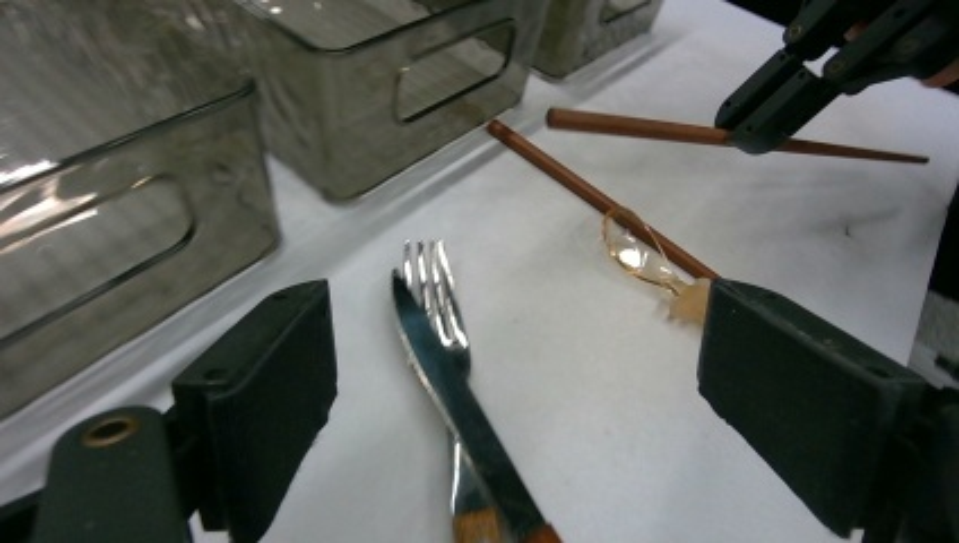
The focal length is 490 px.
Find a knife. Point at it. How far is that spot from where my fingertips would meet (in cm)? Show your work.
Where the fingertips would meet: at (521, 304), depth ≈ 11.4 cm
Knife: at (442, 378), depth ≈ 17.5 cm
Ahead = object depth − fingertip depth = 17.5 − 11.4 = 6.1 cm
Right of the fingertips ≈ -2.3 cm
Down from the fingertips ≈ 3.0 cm
Total distance = √(ahead² + right² + down²) = √(6.1² + (-2.3)² + 3.0²) = 7.2 cm
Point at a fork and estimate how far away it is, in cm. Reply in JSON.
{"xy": [428, 277], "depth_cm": 21.4}
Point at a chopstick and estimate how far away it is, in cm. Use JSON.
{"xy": [690, 134], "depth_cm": 21.8}
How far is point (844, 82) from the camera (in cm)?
19.2
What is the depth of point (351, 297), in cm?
20.1
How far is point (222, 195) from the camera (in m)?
0.168
